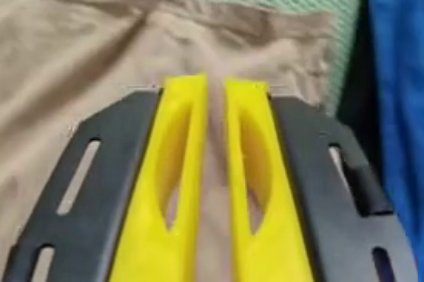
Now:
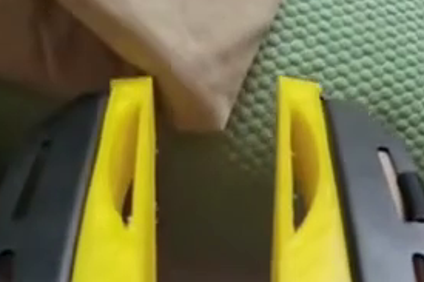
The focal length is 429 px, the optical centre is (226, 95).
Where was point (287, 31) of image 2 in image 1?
out of view
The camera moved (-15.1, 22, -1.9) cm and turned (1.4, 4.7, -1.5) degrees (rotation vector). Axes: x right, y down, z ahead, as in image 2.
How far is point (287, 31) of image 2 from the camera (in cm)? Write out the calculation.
In image 1: out of view, so can't triangulate
Depth ≈ 22.7 cm
